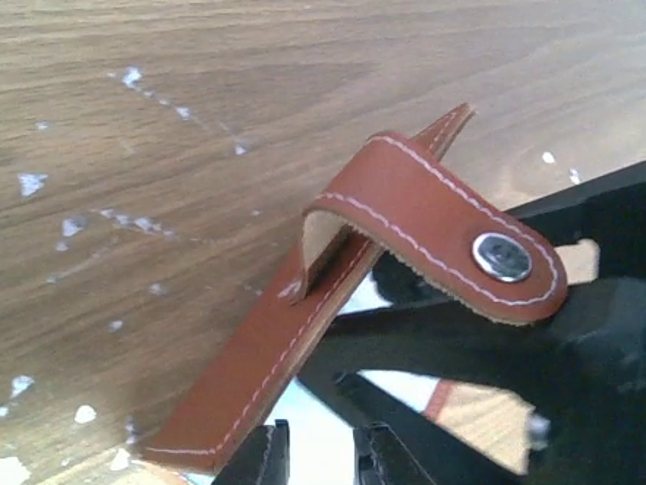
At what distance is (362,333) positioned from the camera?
11.7cm

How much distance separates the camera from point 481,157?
0.848 ft

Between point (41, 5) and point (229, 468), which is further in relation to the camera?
point (41, 5)

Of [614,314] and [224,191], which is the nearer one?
[614,314]

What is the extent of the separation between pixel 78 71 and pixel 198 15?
0.046 metres

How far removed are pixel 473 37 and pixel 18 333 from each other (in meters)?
0.228

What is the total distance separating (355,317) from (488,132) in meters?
0.171

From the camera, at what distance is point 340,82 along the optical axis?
0.720ft

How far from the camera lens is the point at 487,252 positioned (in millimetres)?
94

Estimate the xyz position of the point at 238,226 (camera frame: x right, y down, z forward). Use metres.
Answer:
(-0.027, -0.005, 0.185)

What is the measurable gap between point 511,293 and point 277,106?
0.438ft

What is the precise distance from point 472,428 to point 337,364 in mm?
126

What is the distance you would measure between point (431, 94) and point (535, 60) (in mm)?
85

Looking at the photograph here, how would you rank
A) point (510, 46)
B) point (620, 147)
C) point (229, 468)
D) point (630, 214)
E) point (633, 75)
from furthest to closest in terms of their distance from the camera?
point (633, 75)
point (620, 147)
point (510, 46)
point (630, 214)
point (229, 468)

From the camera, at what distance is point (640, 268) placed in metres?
0.134

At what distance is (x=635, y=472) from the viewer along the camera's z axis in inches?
3.05

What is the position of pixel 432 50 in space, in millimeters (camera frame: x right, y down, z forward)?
(48, -84, 253)

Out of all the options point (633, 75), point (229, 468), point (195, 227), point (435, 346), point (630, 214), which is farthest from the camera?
point (633, 75)

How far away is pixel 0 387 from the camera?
14.0cm

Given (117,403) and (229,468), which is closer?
(229,468)

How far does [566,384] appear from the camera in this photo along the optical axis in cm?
8.0

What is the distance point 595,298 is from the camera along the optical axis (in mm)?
85

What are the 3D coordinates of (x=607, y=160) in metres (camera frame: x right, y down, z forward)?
(0.157, -0.045, 0.319)
